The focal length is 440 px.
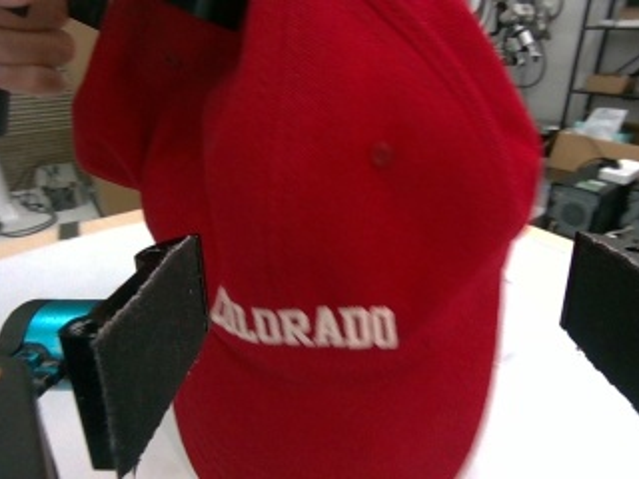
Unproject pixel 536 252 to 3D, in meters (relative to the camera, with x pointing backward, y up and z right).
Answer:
(-0.414, -0.013, 0.212)

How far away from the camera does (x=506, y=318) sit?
0.323 m

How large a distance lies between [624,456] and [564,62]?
11.041 ft

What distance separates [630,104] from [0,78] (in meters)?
3.352

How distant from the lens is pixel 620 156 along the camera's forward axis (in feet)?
7.036

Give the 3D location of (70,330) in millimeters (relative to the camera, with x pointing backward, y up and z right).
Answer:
(-66, -13, -37)

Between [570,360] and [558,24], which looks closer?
[570,360]

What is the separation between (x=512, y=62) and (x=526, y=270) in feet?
9.193

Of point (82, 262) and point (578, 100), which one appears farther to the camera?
point (578, 100)

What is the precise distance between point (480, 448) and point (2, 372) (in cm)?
22.8

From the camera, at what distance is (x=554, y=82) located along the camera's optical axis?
9.791 ft

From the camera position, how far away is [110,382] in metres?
0.067

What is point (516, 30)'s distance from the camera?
263.2 centimetres

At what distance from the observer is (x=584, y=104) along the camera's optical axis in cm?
289.3

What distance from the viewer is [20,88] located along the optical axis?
0.187 metres

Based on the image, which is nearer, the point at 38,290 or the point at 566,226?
the point at 38,290

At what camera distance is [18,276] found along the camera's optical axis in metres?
0.420

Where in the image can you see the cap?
(336, 180)
